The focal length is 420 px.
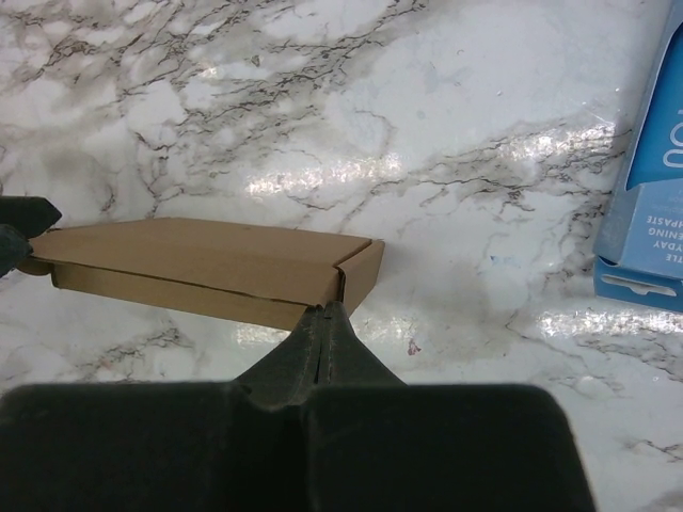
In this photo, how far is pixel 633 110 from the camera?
7.35 inches

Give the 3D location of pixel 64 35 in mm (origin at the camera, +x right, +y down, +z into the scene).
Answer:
(-184, -146, 272)

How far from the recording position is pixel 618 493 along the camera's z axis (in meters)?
0.21

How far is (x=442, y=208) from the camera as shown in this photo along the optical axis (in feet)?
0.71

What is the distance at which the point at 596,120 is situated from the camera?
0.627ft

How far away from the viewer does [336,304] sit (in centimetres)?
14.1

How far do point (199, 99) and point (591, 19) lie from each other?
0.684ft

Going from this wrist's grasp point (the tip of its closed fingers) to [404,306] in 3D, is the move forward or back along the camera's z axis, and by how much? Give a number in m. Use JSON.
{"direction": "forward", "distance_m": 0.079}

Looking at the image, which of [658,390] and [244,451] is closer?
[244,451]

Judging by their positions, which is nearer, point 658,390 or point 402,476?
point 402,476

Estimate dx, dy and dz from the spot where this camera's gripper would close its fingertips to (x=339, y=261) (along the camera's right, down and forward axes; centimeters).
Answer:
(0.4, -1.8, 2.4)

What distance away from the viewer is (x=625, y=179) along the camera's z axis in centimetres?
17.7

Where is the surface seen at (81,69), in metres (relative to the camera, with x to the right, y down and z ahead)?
(-0.172, -0.124, 0.272)

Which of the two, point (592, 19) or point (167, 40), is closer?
point (592, 19)

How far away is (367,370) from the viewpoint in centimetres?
8.6

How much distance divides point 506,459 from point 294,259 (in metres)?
0.14

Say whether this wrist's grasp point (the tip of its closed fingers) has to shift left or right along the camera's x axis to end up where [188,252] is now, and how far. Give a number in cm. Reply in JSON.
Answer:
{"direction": "left", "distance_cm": 5.9}

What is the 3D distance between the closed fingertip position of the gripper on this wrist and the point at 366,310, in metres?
0.09

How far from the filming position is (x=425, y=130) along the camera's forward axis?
0.21 metres

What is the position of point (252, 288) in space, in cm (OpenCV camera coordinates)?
(-3.3, 1.1, 14.9)

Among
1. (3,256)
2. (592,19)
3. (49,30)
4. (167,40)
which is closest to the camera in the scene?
(3,256)

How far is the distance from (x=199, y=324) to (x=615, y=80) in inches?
10.31

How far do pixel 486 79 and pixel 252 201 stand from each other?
14.1cm

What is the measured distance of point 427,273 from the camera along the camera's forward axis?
22.2cm

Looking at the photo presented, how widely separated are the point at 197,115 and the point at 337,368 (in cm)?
21.4

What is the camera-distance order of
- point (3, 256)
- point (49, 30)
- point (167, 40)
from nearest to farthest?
point (3, 256)
point (167, 40)
point (49, 30)

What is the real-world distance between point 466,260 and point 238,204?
0.443ft
